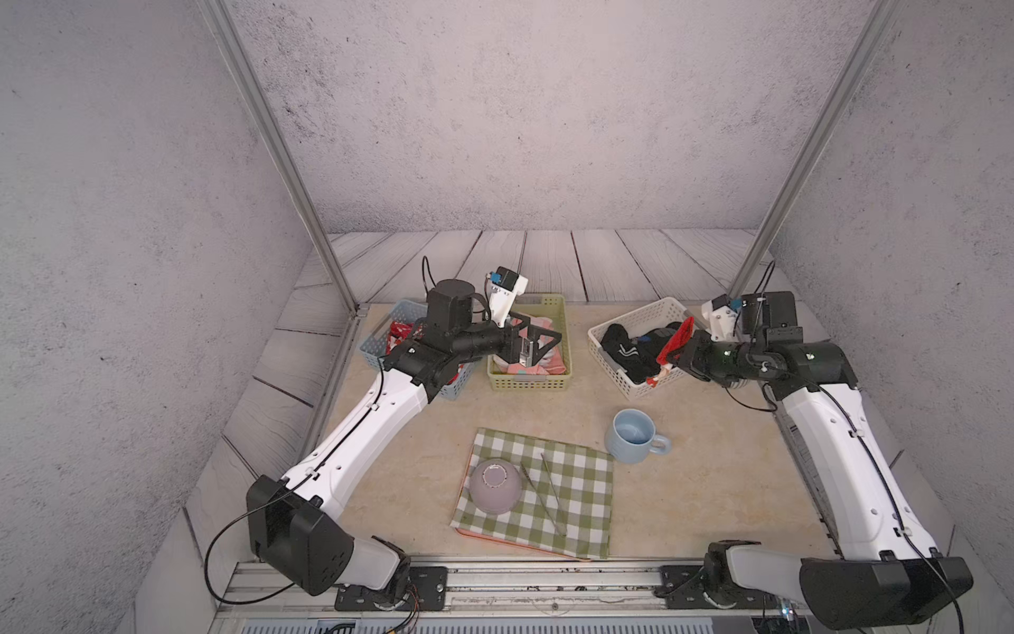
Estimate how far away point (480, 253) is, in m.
1.137
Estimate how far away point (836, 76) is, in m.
0.805
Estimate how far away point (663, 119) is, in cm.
87.0
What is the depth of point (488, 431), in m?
0.945
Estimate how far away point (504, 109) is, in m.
0.854
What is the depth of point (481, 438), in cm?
92.8
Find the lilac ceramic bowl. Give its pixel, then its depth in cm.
(495, 484), 80.7 cm
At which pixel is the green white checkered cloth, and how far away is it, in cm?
(564, 505), 84.3 cm
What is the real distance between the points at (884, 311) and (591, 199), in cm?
63.9
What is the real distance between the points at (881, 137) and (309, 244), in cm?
127.3
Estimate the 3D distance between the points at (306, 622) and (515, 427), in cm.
53.8
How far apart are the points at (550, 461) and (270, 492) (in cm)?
60.5
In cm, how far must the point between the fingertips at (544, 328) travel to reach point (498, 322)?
10.9
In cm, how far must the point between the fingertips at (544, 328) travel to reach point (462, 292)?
20.0
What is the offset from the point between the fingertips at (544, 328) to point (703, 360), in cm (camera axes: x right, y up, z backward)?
24.9, -5.2, 7.7
